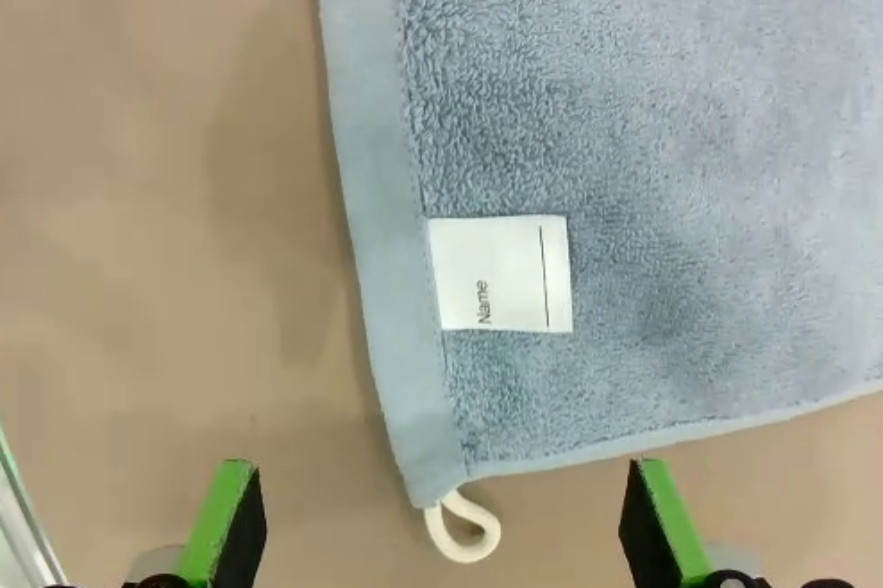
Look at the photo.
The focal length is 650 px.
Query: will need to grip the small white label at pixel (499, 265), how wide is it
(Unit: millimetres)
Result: 35 mm
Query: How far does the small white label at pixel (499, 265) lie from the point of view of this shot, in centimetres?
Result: 16.5 cm
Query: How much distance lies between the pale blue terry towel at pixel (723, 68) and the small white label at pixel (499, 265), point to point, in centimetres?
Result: 7.9 cm
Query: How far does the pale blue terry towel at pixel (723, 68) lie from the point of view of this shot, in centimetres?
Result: 14.9 cm
